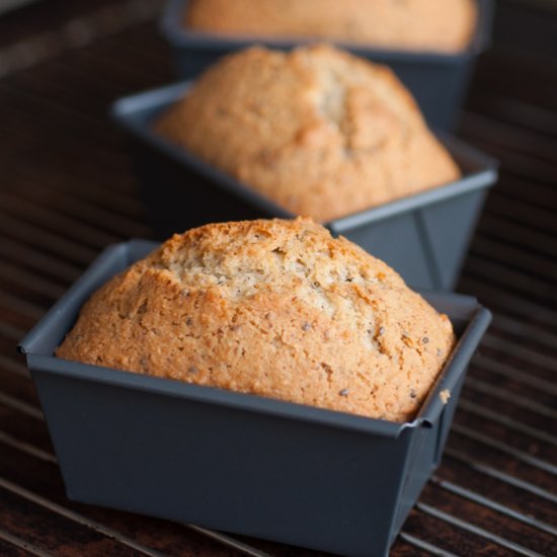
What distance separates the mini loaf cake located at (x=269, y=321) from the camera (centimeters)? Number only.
34.7
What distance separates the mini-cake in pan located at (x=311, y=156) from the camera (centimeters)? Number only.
42.8
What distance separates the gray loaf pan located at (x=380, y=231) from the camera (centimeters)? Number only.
41.6
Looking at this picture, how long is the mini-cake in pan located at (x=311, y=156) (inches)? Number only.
4.1
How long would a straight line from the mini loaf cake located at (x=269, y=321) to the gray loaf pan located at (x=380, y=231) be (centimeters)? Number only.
7.8
